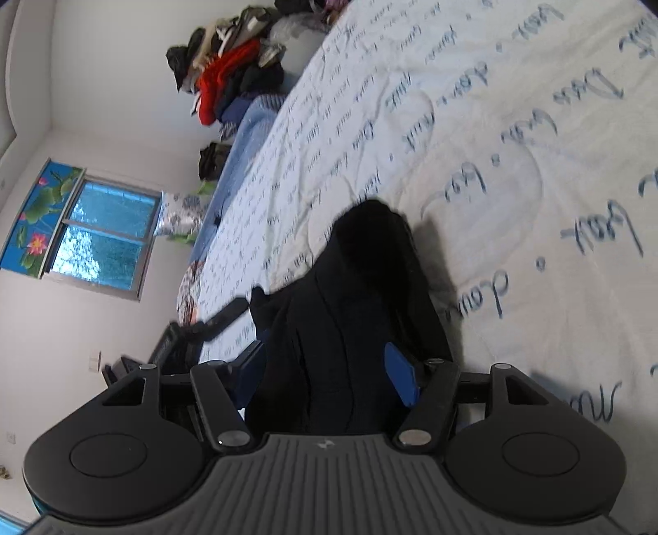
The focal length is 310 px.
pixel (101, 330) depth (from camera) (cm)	205
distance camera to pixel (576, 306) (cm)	10
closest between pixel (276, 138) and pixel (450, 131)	pixel (450, 131)
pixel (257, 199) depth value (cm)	64
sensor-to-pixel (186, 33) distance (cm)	170
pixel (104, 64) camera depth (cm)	170
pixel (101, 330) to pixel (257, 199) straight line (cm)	235
